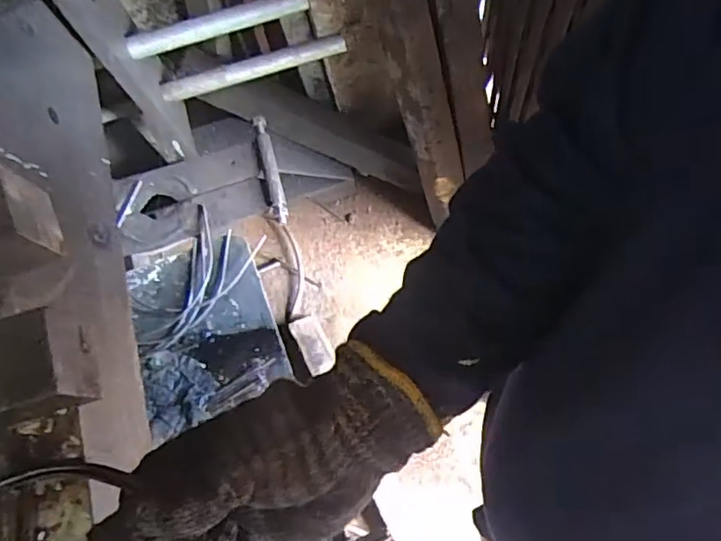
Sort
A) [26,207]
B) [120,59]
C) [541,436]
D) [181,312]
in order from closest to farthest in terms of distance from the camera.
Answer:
[541,436] < [26,207] < [120,59] < [181,312]

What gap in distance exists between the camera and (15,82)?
1.556ft

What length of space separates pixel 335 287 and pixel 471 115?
0.486m

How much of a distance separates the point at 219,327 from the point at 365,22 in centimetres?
61.6

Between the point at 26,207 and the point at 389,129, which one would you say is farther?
the point at 389,129

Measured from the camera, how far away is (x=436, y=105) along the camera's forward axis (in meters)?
1.030

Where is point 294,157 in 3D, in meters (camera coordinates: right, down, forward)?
(-0.137, -0.237, 1.235)

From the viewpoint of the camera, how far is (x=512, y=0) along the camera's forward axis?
1041 mm

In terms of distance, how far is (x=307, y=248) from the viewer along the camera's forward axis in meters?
1.370

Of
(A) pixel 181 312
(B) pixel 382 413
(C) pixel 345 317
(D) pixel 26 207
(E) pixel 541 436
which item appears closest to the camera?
(E) pixel 541 436

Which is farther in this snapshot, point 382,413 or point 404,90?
point 404,90

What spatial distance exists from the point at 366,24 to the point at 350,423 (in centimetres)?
94.2

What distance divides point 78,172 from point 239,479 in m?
0.364

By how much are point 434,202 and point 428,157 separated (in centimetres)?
13.5

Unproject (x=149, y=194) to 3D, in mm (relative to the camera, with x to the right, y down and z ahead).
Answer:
(-354, -128, 1011)

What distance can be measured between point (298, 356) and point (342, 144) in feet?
1.512

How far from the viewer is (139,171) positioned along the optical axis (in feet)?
3.371

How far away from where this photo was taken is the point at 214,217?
986 millimetres

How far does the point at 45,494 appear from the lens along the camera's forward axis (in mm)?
337

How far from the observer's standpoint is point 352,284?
1353 millimetres

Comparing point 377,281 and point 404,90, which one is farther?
point 377,281

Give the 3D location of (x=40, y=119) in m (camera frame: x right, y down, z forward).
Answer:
(-0.262, -0.124, 0.500)

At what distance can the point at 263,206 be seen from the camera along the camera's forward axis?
992 millimetres
